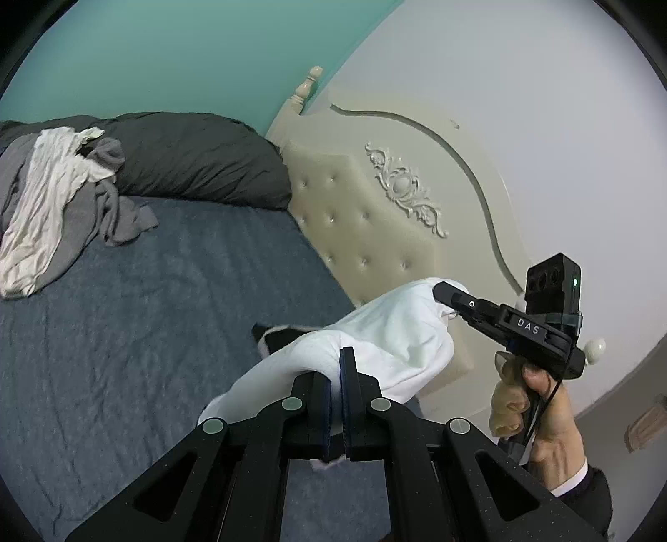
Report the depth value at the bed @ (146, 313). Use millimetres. about 460 millimeters
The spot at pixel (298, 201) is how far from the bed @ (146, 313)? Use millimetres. about 666 millimeters
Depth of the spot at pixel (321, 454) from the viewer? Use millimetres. about 72 millimeters
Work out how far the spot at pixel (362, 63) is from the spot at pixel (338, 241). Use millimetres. about 766 millimeters
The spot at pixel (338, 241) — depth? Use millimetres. about 836 millimeters
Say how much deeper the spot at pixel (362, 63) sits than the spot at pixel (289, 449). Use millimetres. about 686 millimeters
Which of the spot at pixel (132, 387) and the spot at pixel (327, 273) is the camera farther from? the spot at pixel (327, 273)
